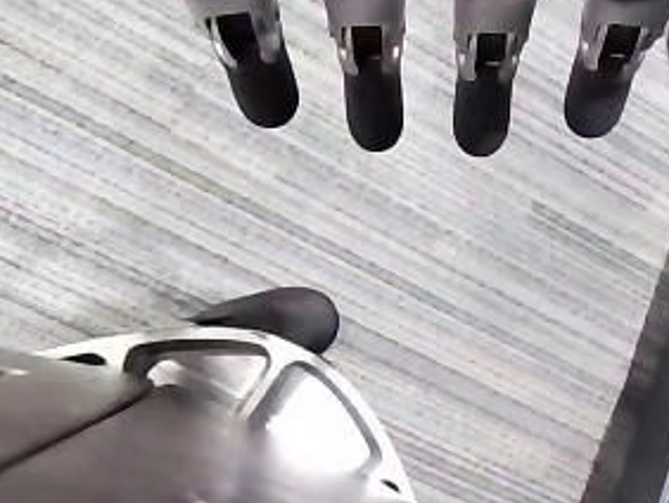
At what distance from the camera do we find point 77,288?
0.582 metres

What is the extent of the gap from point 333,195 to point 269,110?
45.9 centimetres

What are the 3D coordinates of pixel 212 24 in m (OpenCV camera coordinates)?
(-0.021, -0.041, 0.142)

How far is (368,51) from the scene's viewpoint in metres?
0.156

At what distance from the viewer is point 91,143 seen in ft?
1.984

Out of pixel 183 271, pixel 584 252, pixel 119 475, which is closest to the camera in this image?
pixel 119 475

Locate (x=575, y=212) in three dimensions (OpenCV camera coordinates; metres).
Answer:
(0.226, -0.038, 0.654)

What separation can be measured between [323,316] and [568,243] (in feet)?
0.797

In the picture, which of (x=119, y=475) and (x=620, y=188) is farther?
(x=620, y=188)

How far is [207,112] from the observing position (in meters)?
0.623

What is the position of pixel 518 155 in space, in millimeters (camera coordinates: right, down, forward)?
(171, -90, 658)

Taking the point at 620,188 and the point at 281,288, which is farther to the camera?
the point at 620,188

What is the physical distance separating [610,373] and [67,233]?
0.467 metres

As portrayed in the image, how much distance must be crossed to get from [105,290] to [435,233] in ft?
0.879

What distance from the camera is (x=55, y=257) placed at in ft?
1.919

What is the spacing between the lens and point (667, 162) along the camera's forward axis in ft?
2.228

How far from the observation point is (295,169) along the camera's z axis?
62.5 centimetres

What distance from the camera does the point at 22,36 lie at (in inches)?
24.09

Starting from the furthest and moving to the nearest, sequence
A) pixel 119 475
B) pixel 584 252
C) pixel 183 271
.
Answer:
pixel 584 252, pixel 183 271, pixel 119 475

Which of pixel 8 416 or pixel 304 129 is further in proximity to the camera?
pixel 304 129

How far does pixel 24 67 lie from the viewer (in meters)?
0.608

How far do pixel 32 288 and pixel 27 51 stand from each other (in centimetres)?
18.2

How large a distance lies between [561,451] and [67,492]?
544 millimetres
